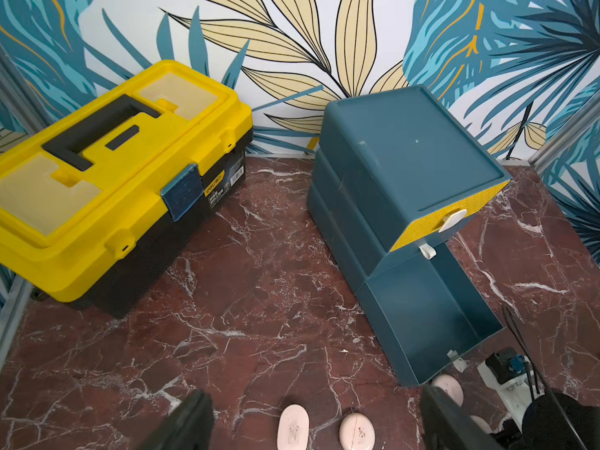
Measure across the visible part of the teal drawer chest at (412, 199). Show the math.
Physical size ~ 43.7 cm
Opposite edges: (358, 97), (486, 338)
Apparent size = sqrt((486 - 358)**2 + (338 - 97)**2) = 273 px
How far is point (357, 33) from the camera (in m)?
0.479
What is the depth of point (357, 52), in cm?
50.4
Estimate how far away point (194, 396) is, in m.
0.086
